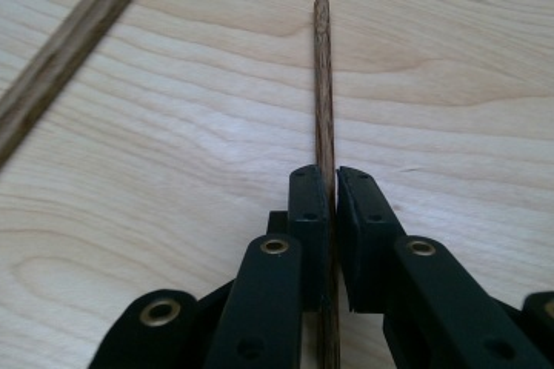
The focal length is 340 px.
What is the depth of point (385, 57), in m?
0.140
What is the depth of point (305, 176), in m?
0.092
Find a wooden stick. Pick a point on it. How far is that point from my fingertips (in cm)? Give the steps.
Where the fingertips would meet: pixel (327, 203), depth ≈ 11.2 cm
Wooden stick: pixel (8, 123), depth ≈ 11.6 cm
Forward = object depth - fingertip depth = 11.6 - 11.2 = 0.4 cm
Right of the fingertips ≈ -11.1 cm
Down from the fingertips ≈ -2.8 cm
Total distance = sqrt(forward^2 + right^2 + down^2) = sqrt(0.4^2 + (-11.1)^2 + (-2.8)^2) = 11.5 cm
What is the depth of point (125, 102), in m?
0.127
